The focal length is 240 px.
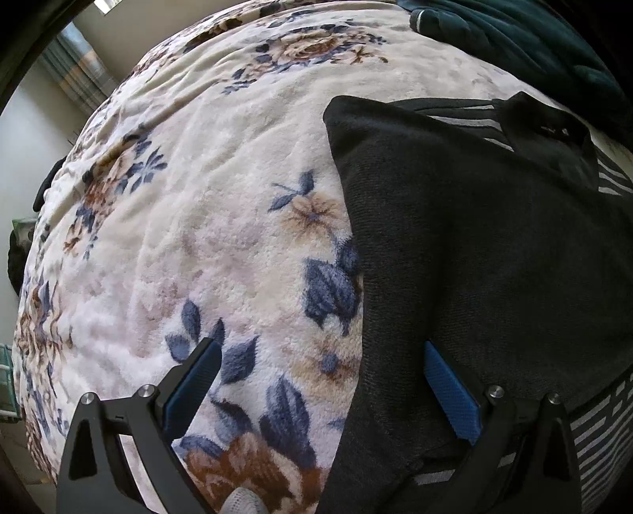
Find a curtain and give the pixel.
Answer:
(75, 79)

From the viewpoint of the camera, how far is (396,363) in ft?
0.331

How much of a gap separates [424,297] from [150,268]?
0.178 metres

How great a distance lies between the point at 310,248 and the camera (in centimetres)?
13.5

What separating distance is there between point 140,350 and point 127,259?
7.5cm

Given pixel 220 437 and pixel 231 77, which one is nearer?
pixel 220 437

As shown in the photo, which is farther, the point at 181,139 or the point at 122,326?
the point at 181,139

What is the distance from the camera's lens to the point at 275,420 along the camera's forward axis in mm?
107

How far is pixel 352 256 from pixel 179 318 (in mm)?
113

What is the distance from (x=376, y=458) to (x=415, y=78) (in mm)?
298

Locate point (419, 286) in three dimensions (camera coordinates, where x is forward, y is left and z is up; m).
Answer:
(0.110, -0.049, -0.009)

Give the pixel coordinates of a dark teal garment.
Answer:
(534, 40)

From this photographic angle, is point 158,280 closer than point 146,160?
Yes

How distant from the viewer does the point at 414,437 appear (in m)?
0.088

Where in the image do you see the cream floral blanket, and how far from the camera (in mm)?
[198, 237], 148 mm

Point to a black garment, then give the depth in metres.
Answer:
(474,257), 0.117 metres

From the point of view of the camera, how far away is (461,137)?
13.2cm

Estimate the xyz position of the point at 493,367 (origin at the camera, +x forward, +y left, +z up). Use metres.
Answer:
(0.094, -0.090, -0.052)

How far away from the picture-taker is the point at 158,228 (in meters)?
0.156

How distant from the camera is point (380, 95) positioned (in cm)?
16.8

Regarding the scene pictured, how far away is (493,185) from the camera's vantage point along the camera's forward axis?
4.84 inches
